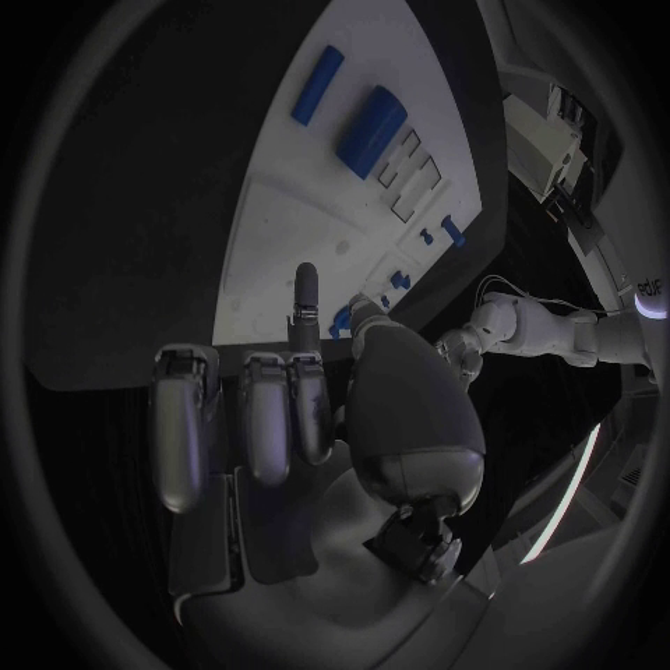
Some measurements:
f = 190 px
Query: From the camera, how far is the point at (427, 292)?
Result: Approximately 47.0 cm.
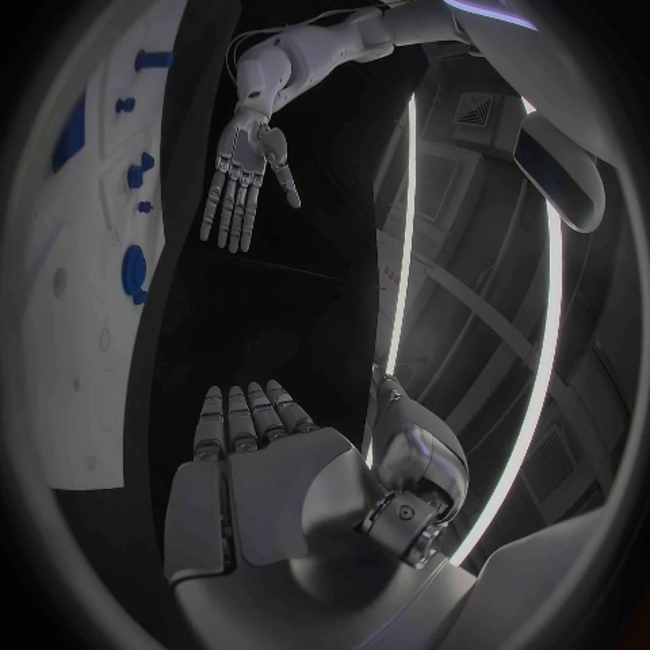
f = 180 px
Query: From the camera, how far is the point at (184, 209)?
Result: Approximately 42.6 cm.
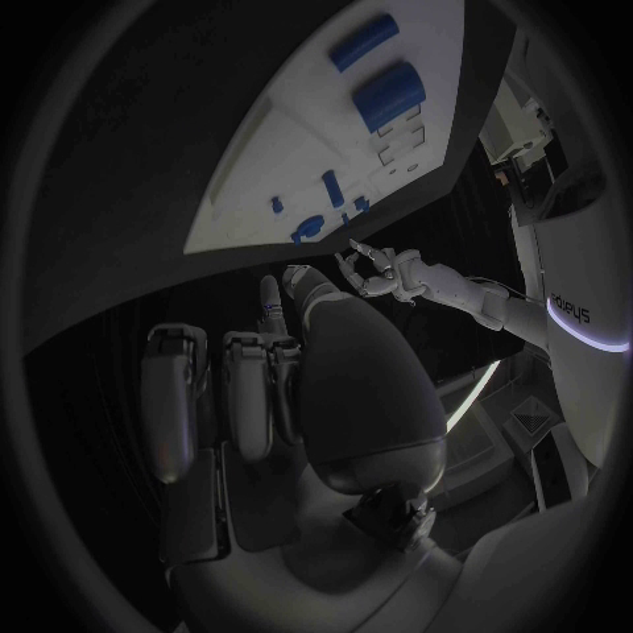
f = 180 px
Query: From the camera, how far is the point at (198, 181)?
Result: Approximately 13.5 cm.
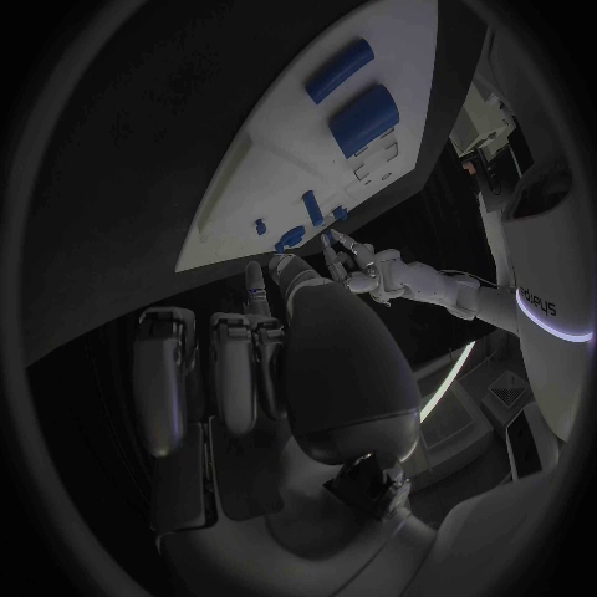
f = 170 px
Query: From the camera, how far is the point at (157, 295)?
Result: Approximately 25.6 cm.
